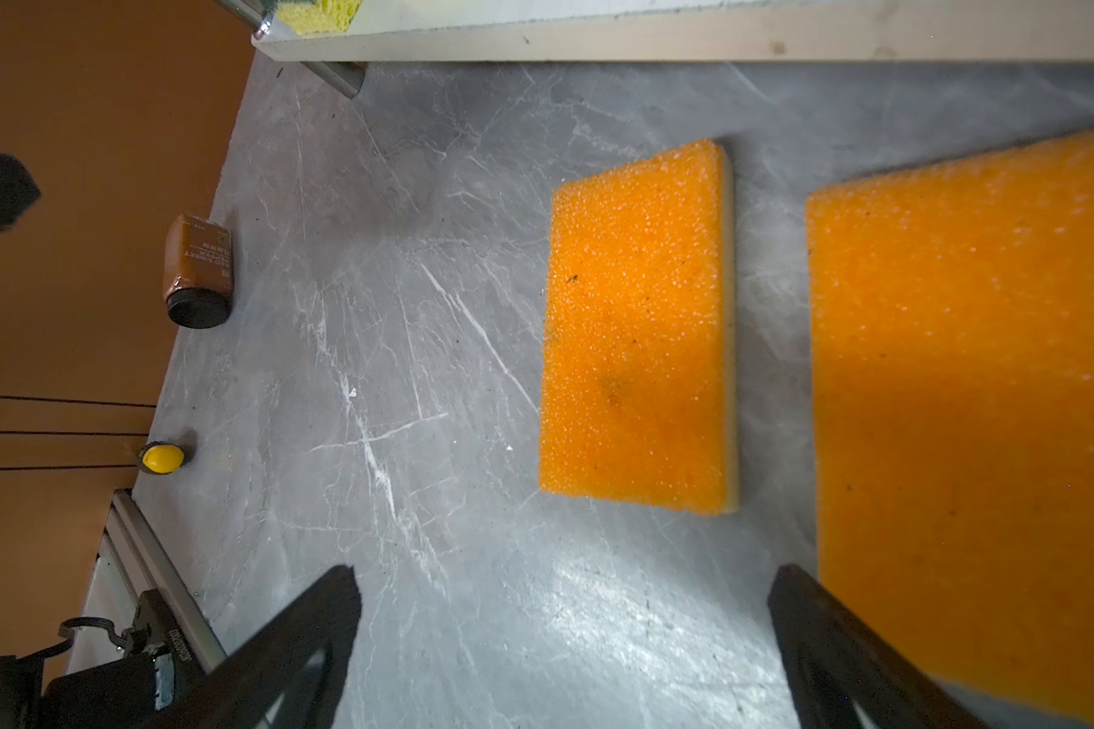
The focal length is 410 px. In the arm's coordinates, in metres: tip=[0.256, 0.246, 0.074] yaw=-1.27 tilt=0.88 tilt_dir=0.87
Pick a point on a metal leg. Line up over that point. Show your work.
Metal leg: at (342, 74)
Where the gripper would land: (662, 541)
Offset right in the image ≈ -0.235 m
Offset up in the image ≈ 0.305 m
Image right, in the arm's axes = (cos(yaw), sin(yaw)) = (cos(-1.27), sin(-1.27)) = (0.296, -0.955)
Image up, in the arm's axes = (-sin(yaw), cos(yaw)) = (0.955, 0.296)
Move = offset right × image right + offset up × image up = -0.235 × (0.296, -0.955) + 0.305 × (0.955, 0.296) = (0.222, 0.315) m
New position = tip + move = (0.256, 0.246) + (0.222, 0.315) = (0.478, 0.561) m
Length of the move = √(0.222² + 0.315²) = 0.385 m
Lined up before the move (within 0.02 m)? 0.385 ≥ 0.02, so no
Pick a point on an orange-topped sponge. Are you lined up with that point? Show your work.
Orange-topped sponge: at (638, 414)
Where the gripper would land: (662, 541)
Offset right in the image ≈ 0.002 m
Offset up in the image ≈ 0.040 m
Image right, in the arm's axes = (cos(yaw), sin(yaw)) = (cos(-1.27), sin(-1.27)) = (0.296, -0.955)
Image up, in the arm's axes = (-sin(yaw), cos(yaw)) = (0.955, 0.296)
Move = offset right × image right + offset up × image up = 0.002 × (0.296, -0.955) + 0.040 × (0.955, 0.296) = (0.039, 0.010) m
New position = tip + move = (0.256, 0.246) + (0.039, 0.010) = (0.295, 0.256) m
Length of the move = √(0.039² + 0.010²) = 0.040 m
Lined up (within 0.02 m)? 0.040 ≥ 0.02, so no
